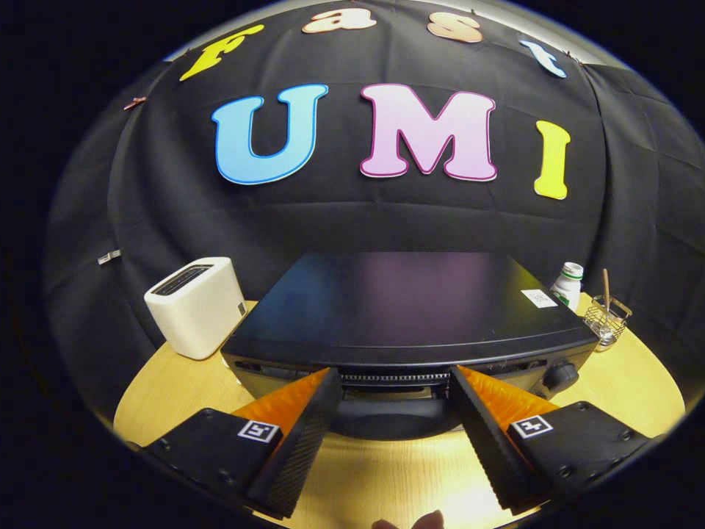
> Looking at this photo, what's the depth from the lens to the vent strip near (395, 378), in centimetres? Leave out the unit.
13
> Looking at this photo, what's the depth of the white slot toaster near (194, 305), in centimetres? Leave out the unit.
35
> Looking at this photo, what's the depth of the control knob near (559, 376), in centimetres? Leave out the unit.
12
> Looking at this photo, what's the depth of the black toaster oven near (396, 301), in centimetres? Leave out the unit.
20
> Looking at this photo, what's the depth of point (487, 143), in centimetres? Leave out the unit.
47
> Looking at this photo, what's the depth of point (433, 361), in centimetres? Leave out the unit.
13
